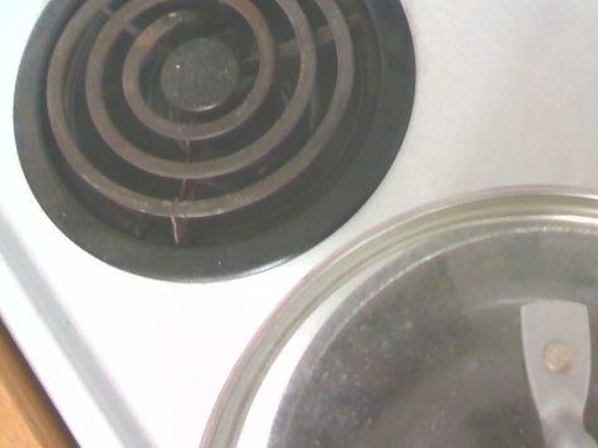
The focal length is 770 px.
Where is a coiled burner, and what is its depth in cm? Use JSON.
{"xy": [227, 94], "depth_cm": 33.5}
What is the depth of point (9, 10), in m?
0.366
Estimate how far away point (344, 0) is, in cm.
34.6
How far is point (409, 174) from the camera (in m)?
0.327
